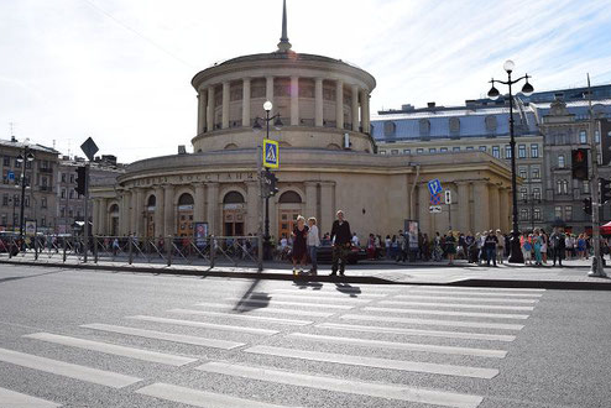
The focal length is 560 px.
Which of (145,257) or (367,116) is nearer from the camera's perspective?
(145,257)

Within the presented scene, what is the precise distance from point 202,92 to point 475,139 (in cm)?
4183

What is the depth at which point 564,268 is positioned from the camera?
74.3ft

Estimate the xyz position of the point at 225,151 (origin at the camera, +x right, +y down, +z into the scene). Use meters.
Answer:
(-5.25, -3.46, 36.49)

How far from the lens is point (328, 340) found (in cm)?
765

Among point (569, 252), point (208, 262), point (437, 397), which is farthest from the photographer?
point (569, 252)

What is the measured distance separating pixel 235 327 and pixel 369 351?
2564mm

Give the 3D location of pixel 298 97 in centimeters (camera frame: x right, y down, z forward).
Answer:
(-55, -862, 4459)

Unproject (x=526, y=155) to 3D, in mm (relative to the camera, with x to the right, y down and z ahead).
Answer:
(28932, -6427, 73361)

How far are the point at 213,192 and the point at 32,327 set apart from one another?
27.5 m

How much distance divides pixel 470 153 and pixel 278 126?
1435 centimetres

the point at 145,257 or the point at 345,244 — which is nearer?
the point at 345,244

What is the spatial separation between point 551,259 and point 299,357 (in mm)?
30557

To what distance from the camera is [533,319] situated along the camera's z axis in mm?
9154

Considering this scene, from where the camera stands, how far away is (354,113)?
48598 millimetres

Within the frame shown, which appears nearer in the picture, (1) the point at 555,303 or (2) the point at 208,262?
(1) the point at 555,303

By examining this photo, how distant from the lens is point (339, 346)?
726 cm

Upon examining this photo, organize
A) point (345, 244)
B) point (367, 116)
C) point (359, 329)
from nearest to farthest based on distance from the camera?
point (359, 329), point (345, 244), point (367, 116)

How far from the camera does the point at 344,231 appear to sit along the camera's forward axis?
16946 mm

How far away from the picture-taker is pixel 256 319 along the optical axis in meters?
9.46

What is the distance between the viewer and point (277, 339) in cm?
776

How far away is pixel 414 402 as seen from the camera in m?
4.99

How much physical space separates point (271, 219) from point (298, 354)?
28726 millimetres
